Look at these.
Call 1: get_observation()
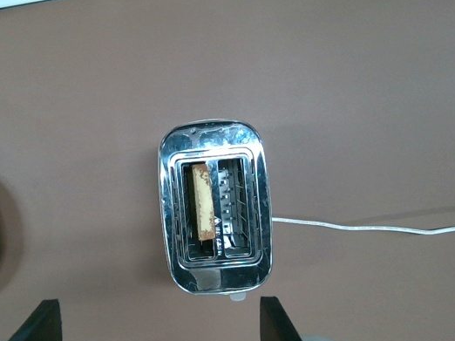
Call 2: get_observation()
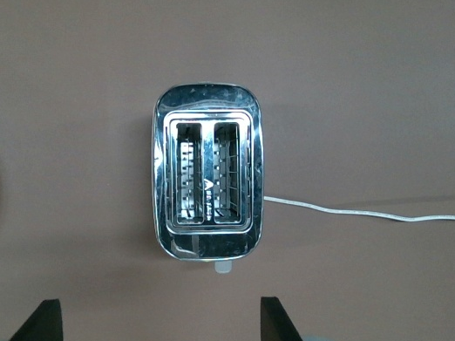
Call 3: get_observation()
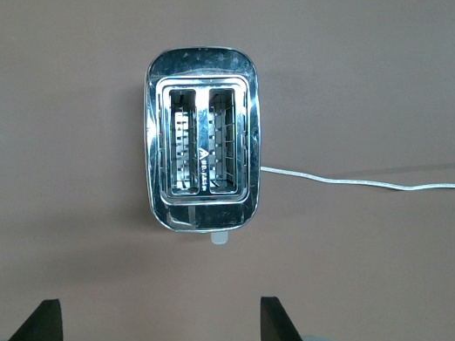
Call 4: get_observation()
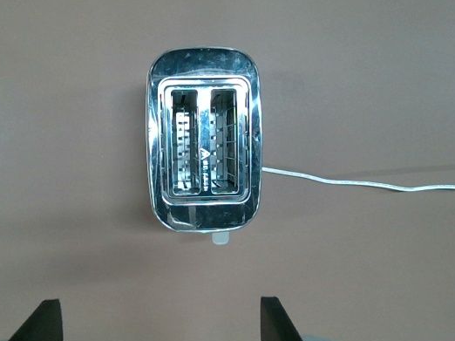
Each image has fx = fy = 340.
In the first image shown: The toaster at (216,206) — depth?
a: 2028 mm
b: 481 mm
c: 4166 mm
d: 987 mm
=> b
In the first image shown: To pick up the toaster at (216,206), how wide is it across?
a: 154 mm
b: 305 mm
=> a
